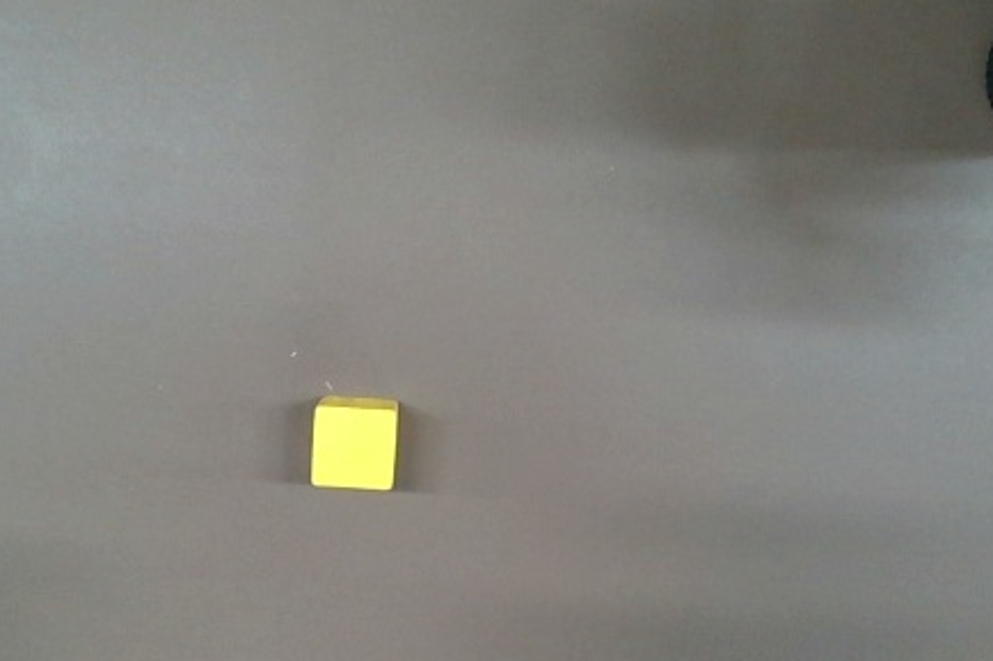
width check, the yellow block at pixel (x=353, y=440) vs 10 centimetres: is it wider No.
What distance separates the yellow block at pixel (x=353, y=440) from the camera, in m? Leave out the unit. 0.532
